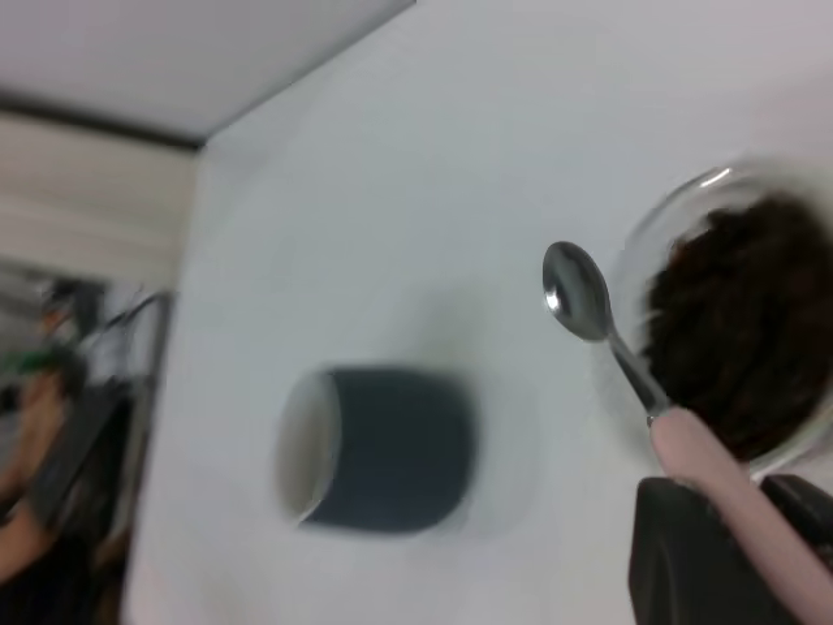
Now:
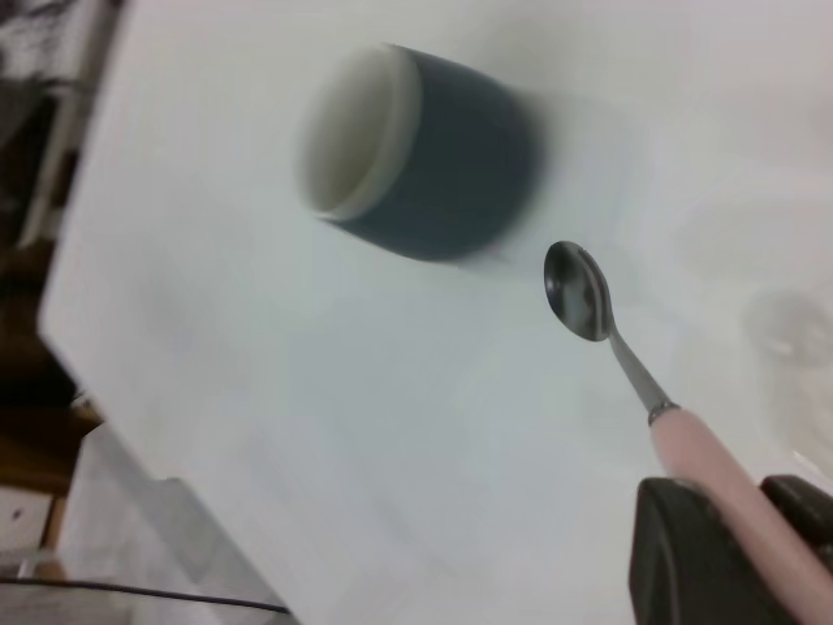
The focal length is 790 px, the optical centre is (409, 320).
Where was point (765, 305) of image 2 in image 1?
hidden
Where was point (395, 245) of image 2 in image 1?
[360, 530]
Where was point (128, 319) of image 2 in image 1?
[191, 607]
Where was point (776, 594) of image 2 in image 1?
on the gripper
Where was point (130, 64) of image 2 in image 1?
[176, 370]
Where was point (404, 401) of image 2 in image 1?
out of view
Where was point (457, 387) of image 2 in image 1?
out of view
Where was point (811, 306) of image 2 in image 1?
hidden
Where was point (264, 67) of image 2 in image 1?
[271, 364]
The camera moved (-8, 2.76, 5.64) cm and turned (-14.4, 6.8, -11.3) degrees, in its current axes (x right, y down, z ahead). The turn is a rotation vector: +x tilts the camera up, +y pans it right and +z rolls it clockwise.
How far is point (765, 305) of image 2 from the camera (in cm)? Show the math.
Match in image 1: hidden, so can't triangulate
Depth by eye ≈ 28.6 cm
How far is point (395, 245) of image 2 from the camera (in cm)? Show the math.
Match in image 1: (360, 530)
Lens distortion: small
Without the rotation = (360, 530) rotated by (14.4, -6.8, 11.3) degrees = (247, 307)
Disparity in x = 247 − 395 = -148 px
Pixels from centre = 247 − 409 = -162 px
Depth = (focal length × move right − pixels from centre × move ahead) / disparity = (790 × (-8) − (-162) × 5.64) / (-148) = (-6320 − (-913.68)) / (-148) = -5406.32 / (-148) = 36.5 cm
